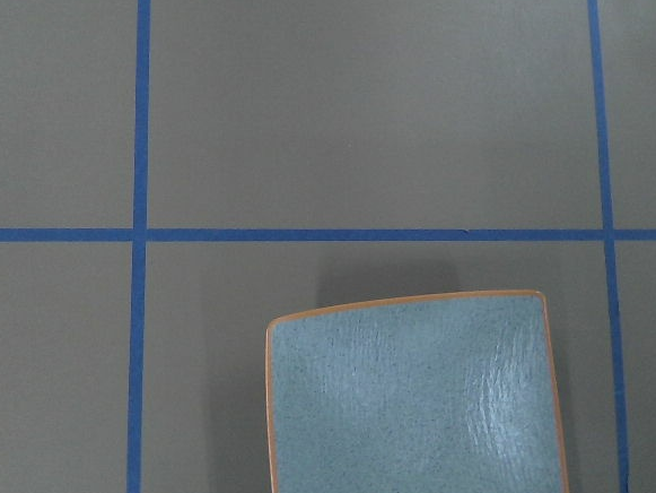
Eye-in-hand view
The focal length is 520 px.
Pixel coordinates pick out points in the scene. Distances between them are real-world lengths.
The point at (x=263, y=331) and the point at (x=183, y=140) sit about 0.168m from each other.
For the point at (x=579, y=60) versus the point at (x=141, y=490), closer to the camera is the point at (x=141, y=490).
The point at (x=579, y=60) lies at a distance from the point at (x=141, y=490) of about 0.526m.
As far as I can tell, the point at (x=183, y=140) is 0.428m from the camera.
Looking through the camera, the point at (x=248, y=233) is about 0.427m away.
